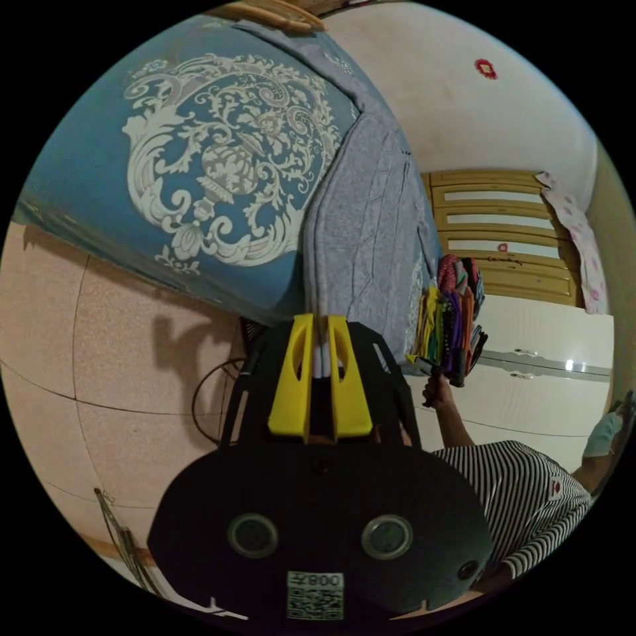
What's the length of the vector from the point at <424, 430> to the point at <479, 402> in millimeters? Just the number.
688
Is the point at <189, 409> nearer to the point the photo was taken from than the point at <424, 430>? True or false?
True.
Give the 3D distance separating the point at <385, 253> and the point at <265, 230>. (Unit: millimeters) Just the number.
419
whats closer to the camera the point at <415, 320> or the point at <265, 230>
point at <265, 230>
